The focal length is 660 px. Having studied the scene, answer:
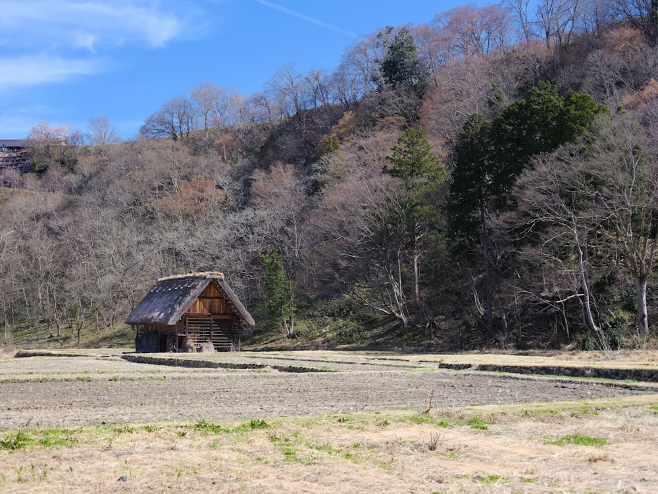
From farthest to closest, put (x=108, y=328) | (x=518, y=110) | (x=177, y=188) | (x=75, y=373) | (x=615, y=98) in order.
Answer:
(x=177, y=188) → (x=108, y=328) → (x=615, y=98) → (x=518, y=110) → (x=75, y=373)

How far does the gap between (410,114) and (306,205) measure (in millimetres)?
16064

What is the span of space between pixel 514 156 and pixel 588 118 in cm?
408

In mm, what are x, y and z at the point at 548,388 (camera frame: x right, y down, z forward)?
(5060, 3255, 15164)

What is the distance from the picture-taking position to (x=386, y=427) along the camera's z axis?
364 inches

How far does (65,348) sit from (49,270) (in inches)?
560

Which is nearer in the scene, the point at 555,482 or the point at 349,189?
the point at 555,482

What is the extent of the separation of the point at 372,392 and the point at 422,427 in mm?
5043

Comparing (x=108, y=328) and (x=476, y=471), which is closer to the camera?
(x=476, y=471)

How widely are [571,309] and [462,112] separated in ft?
85.3

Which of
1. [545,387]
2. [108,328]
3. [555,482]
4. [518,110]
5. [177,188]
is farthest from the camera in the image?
[177,188]

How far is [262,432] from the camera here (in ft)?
28.5

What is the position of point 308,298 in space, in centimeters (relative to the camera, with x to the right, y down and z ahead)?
(-155, 394, 5084)

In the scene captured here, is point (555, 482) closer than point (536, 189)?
Yes

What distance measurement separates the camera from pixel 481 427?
9.22 m

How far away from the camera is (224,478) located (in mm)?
6383

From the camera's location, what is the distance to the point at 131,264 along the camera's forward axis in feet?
203

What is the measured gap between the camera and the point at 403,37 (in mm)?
70500

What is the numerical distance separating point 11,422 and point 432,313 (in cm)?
3206

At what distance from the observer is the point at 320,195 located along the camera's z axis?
56469 millimetres

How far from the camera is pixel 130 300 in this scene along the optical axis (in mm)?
58594

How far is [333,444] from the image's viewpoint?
7.97m

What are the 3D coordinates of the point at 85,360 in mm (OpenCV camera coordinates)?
(-11475, 5343, 30953)
